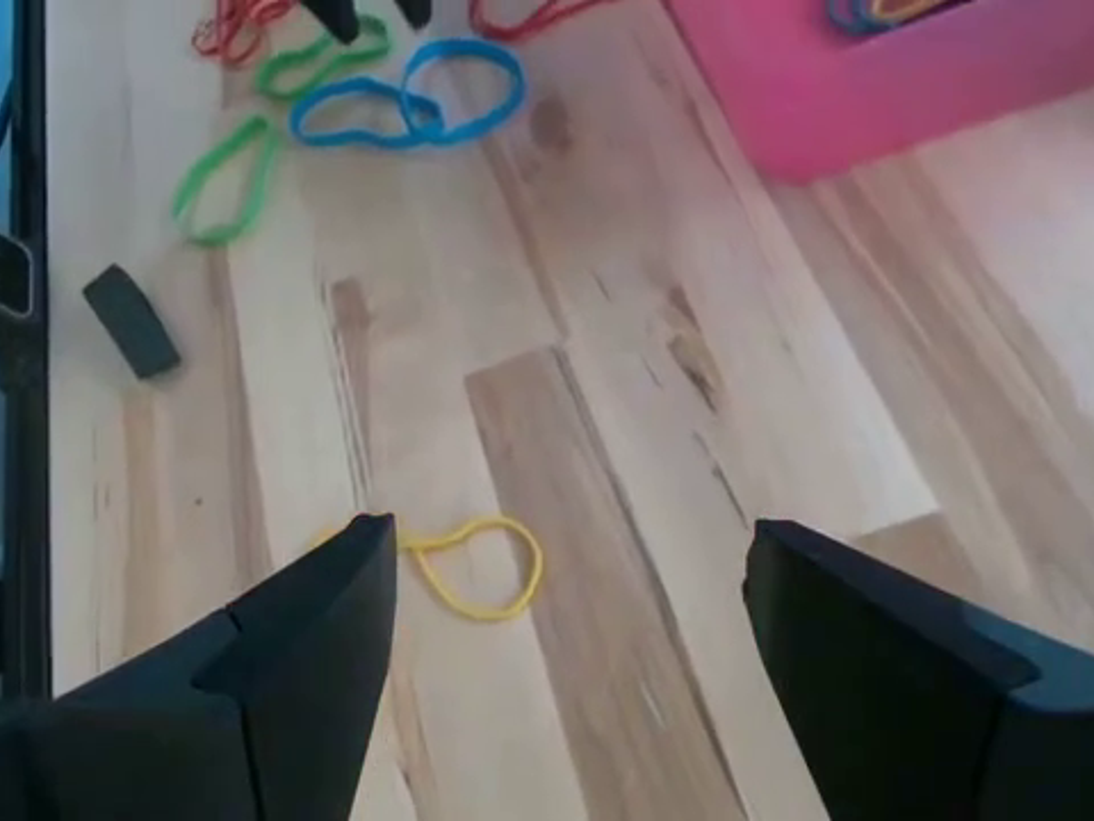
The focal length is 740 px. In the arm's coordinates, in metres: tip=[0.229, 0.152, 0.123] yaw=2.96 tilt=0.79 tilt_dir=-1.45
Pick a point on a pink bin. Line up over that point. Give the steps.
Pink bin: pixel (833, 99)
Where the gripper would land: (670, 631)
Offset right in the picture ≈ 0.077 m
Offset up in the picture ≈ 0.194 m
Picture right, in the arm's axes = (cos(yaw), sin(yaw)) = (cos(2.96), sin(2.96)) = (-0.984, 0.181)
Picture up, in the arm's axes = (-sin(yaw), cos(yaw)) = (-0.181, -0.984)
Move = offset right × picture right + offset up × picture up = 0.077 × (-0.984, 0.181) + 0.194 × (-0.181, -0.984) = (-0.111, -0.177) m
New position = tip + move = (0.229, 0.152) + (-0.111, -0.177) = (0.118, -0.025) m
Distance to move = √((-0.111)² + (-0.177)²) = 0.209 m
Lined up to begin with (within 0.02 m)? 0.209 ≥ 0.02, so no
